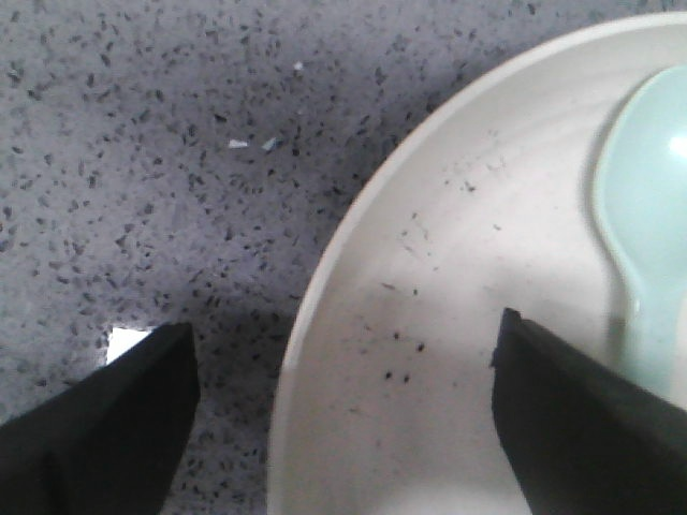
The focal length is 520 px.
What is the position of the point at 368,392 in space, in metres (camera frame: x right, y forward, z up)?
(0.006, 0.135, -0.041)

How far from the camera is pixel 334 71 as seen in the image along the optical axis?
0.460 ft

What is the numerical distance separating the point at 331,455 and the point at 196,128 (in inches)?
3.55

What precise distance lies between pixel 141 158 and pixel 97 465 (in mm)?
83

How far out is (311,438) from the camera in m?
0.131

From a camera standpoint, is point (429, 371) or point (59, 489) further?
point (429, 371)

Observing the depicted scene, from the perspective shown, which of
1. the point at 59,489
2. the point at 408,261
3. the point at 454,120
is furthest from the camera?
the point at 408,261

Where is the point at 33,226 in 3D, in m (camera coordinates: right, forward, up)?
(-0.077, 0.132, 0.002)

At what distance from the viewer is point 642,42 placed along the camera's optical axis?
0.396 feet

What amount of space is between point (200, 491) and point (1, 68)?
0.385ft

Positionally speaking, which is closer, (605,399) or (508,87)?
(605,399)

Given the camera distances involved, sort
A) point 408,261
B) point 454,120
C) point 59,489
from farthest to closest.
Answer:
point 408,261
point 454,120
point 59,489

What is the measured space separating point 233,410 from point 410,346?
1.87 inches

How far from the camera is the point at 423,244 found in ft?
0.438

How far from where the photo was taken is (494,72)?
0.375 ft

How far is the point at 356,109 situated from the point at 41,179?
0.269 ft

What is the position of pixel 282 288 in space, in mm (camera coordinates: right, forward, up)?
(-16, 135, -14)

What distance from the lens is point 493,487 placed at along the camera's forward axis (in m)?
0.135

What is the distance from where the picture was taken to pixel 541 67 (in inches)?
4.59

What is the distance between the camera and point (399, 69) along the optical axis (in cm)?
14.2

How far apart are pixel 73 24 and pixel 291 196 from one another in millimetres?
71

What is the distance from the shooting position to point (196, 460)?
13.1cm

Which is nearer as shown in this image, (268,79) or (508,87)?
(508,87)
